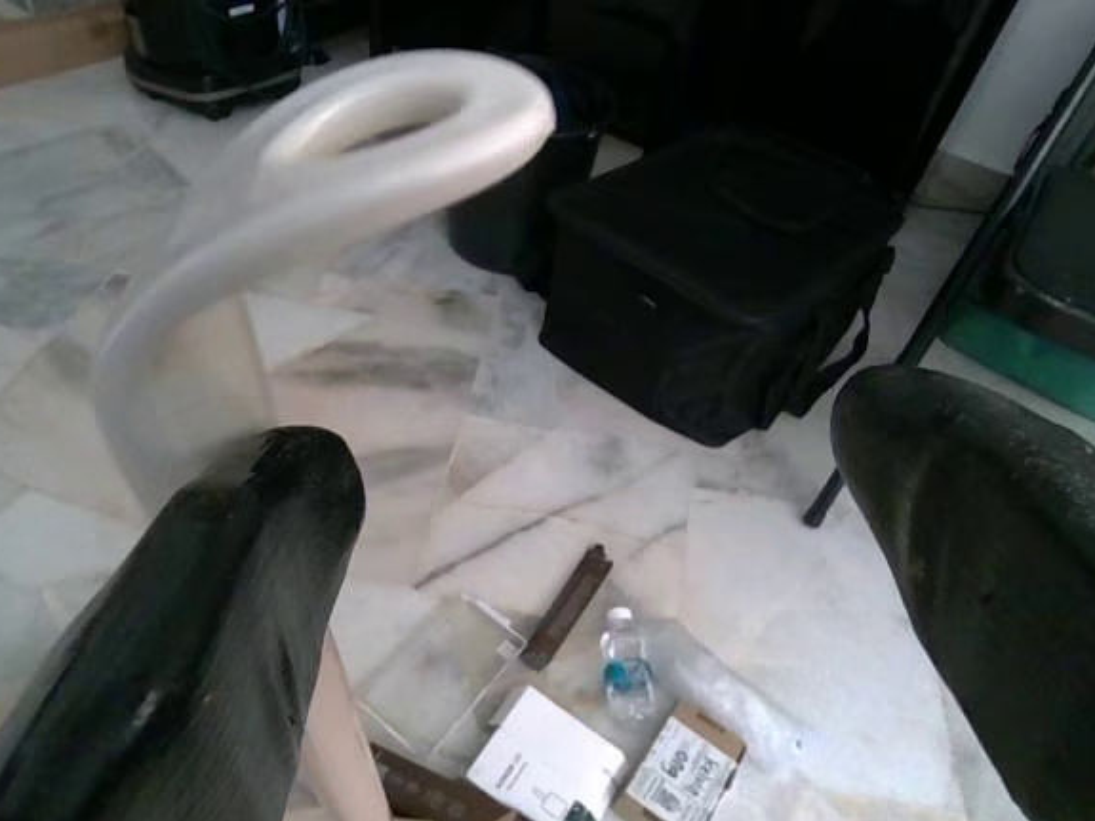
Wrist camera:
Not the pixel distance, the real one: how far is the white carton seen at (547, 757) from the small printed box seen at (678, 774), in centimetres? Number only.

12.7

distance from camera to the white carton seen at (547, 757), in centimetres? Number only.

73.3

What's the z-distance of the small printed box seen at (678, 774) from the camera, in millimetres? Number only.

728

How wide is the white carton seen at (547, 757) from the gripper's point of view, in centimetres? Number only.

12.6

